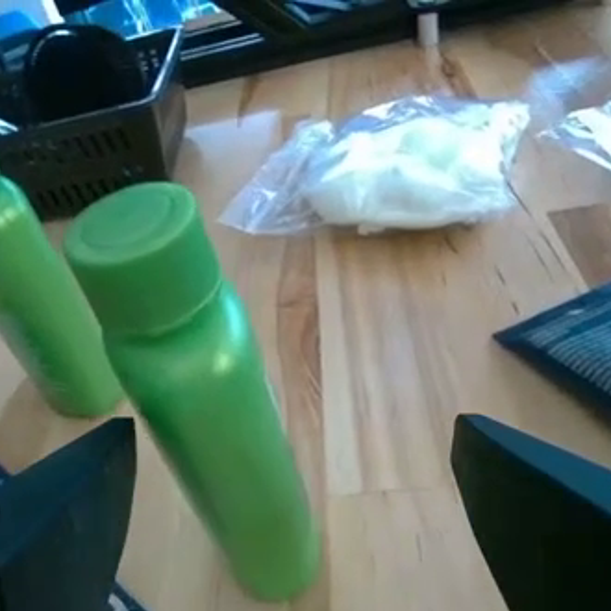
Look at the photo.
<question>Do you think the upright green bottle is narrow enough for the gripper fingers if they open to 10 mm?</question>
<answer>nope</answer>
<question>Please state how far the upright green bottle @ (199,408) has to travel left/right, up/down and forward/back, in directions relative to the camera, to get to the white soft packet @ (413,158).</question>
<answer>70 mm to the right, 78 mm up and 125 mm forward</answer>
